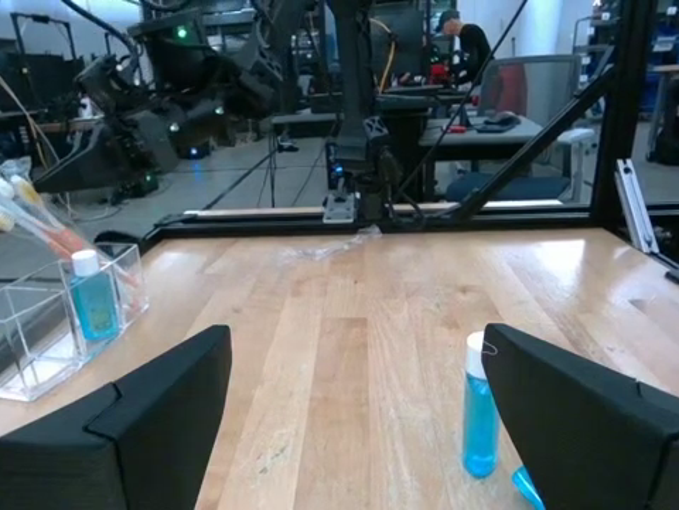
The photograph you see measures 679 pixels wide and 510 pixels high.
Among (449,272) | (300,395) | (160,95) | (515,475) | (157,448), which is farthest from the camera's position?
(449,272)

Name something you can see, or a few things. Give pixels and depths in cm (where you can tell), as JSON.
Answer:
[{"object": "small blue bottle", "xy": [92, 295], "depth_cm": 42.3}, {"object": "station", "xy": [47, 319]}]

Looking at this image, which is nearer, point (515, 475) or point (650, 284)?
point (515, 475)

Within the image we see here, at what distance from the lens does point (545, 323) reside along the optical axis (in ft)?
1.521

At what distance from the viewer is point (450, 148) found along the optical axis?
51.31 inches

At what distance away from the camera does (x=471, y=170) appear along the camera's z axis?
4.562 ft

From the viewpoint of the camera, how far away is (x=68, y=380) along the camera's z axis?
15.63 inches

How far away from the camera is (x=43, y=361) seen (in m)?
0.423

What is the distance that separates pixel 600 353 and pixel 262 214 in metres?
0.579

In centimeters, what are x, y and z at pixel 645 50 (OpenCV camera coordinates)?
(42.7, -28.6, 66.4)

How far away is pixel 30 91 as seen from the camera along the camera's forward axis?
3701 mm

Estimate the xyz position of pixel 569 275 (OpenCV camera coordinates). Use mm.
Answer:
(279, 25, 572)

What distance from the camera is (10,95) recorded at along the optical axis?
11.285ft

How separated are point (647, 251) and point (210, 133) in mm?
595

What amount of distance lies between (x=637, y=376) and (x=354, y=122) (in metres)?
0.486

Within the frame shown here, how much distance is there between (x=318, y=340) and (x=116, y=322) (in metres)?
0.210

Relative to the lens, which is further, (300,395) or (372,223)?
(372,223)

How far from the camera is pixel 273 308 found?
516 mm
